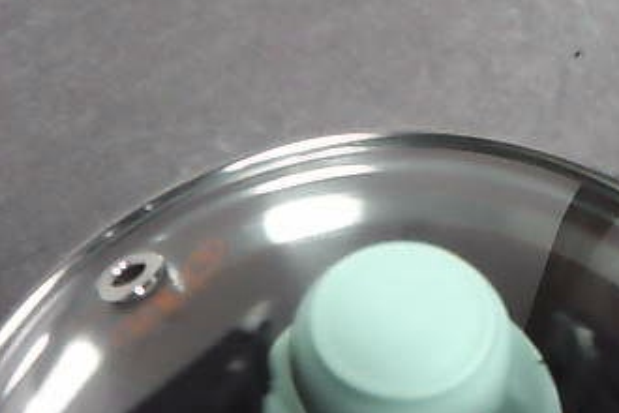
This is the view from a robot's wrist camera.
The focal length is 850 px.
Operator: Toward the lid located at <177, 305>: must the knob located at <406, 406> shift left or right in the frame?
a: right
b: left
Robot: b
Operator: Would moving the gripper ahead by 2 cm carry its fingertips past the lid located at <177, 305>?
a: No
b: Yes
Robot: a
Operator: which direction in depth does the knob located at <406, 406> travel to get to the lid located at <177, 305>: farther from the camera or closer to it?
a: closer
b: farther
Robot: b
